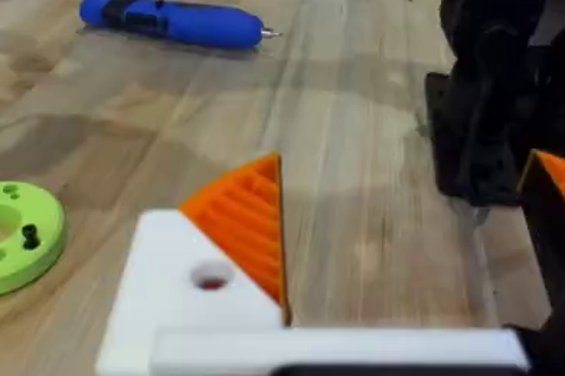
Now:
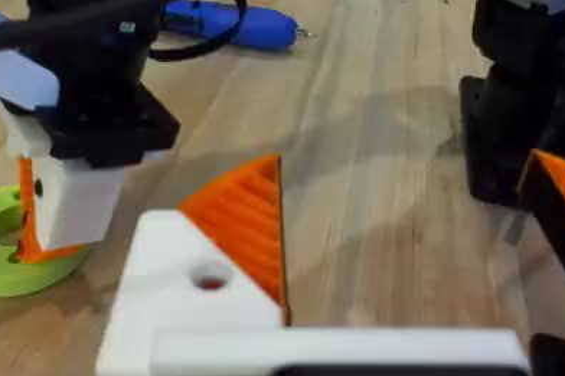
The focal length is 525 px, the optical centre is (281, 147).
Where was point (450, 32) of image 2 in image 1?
[415, 29]
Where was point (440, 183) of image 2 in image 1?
[407, 179]
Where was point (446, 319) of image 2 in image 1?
[417, 312]
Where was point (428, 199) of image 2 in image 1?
[397, 194]
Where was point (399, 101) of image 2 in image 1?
[367, 98]
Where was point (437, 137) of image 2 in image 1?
[403, 132]
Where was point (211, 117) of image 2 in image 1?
[177, 118]
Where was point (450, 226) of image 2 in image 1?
[419, 221]
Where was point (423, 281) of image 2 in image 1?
[393, 276]
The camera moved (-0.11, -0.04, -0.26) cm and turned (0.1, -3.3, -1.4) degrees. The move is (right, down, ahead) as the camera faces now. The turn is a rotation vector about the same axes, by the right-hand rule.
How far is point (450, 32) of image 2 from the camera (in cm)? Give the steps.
In image 1: (415, 29)
Lens distortion: small
With the camera's turn undone = (415, 29) rotated by (-0.1, 3.3, 1.4) degrees = (451, 32)
Shift in x = 451 - 450 = 1 px, too small to triangulate
Estimated depth ≈ 69.1 cm
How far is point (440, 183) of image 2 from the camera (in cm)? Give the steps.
In image 1: (407, 179)
Lens distortion: small
With the camera's turn undone = (407, 179) rotated by (-0.1, 3.3, 1.4) degrees = (439, 184)
Shift in x = 439 - 440 = -1 px, too small to triangulate
Estimated depth ≈ 44.3 cm
